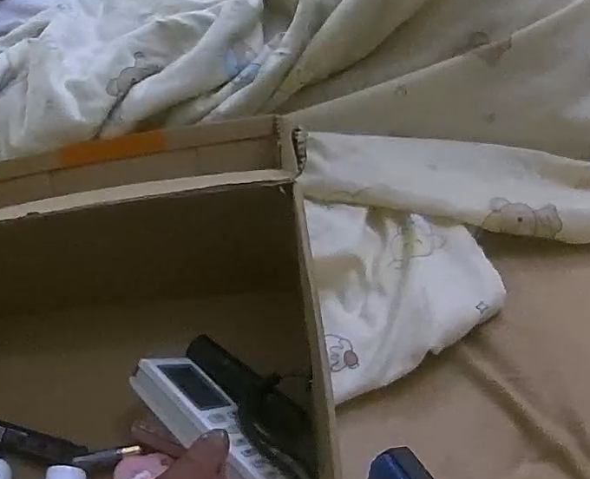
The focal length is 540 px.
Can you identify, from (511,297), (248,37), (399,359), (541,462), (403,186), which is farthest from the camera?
(248,37)

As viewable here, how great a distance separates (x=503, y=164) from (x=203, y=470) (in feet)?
1.166

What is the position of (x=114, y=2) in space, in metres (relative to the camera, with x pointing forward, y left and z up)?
(0.579, 0.201, 0.295)

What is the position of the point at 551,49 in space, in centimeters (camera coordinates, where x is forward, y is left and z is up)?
(43.1, -24.6, 17.4)

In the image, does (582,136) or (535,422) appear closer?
(535,422)

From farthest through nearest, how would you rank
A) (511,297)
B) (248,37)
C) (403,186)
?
(248,37), (403,186), (511,297)

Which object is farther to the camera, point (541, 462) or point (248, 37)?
point (248, 37)

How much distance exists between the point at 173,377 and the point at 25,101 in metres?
0.361

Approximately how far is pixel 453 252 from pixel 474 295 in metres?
0.043

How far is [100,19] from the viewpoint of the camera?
55.5 centimetres

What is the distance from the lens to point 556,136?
1.491ft

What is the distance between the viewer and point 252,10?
0.516 meters

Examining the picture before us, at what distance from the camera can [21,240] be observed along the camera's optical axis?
301 millimetres

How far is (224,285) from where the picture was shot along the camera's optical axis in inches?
14.29

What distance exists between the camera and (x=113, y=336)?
13.81 inches

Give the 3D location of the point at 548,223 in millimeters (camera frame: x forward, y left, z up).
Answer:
(394, -206, 18)

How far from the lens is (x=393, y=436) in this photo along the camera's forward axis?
30.6 centimetres

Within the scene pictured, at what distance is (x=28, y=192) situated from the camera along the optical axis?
0.451m

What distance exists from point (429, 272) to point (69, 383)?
260 millimetres

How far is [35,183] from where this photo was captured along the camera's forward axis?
45.2cm

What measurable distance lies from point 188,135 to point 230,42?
0.366 feet

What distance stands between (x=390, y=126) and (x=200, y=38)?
0.657 feet

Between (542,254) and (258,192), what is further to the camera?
(542,254)
